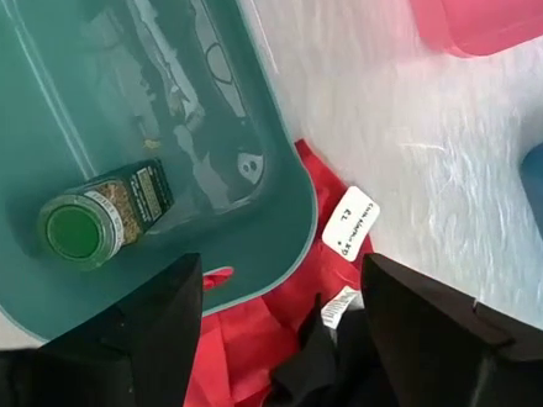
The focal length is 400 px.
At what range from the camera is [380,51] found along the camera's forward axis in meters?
0.291

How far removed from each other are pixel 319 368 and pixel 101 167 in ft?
0.754

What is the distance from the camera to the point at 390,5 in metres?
0.283

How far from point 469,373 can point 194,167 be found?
26.6 cm

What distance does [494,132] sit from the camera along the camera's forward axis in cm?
30.2

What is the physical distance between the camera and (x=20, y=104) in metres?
0.287

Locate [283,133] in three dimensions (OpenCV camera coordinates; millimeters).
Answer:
(6, -40, 233)

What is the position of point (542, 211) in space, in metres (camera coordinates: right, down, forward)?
(0.194, 0.006, 0.296)

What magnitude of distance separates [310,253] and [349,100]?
0.382 feet

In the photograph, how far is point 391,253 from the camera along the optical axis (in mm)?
327

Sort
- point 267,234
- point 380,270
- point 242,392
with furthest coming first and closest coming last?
point 242,392
point 267,234
point 380,270

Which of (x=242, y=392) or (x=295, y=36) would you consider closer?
(x=295, y=36)

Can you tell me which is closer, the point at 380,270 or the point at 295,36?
the point at 380,270

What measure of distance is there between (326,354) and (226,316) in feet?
0.269

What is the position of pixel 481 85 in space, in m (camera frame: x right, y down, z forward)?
(0.151, -0.085, 0.294)

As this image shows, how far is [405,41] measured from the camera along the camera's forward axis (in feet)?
0.945

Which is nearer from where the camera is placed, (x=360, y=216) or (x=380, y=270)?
(x=380, y=270)

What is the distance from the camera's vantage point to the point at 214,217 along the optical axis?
1.031 ft

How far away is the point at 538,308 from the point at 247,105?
0.285 m

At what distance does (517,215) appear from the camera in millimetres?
316

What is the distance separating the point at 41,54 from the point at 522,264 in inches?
16.03

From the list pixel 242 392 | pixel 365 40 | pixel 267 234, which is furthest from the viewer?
pixel 242 392

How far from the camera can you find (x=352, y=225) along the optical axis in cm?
30.7
